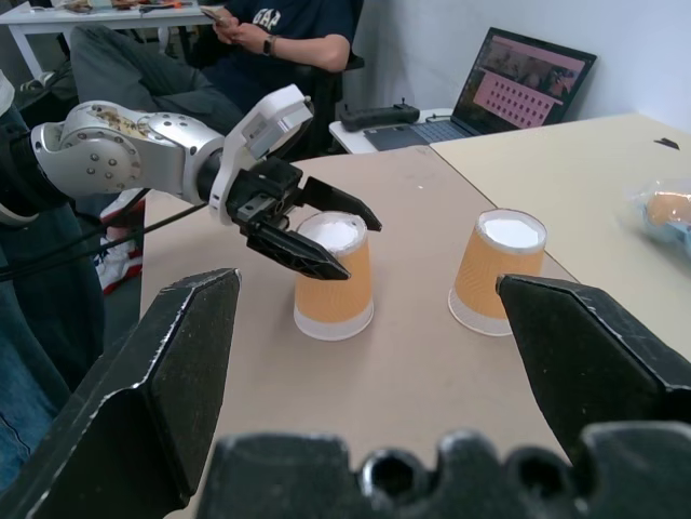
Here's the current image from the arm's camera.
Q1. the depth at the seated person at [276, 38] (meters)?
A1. About 1.213 m.

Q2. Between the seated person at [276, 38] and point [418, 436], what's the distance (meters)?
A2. Straight line: 1.211 m.

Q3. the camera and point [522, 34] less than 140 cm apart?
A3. Yep

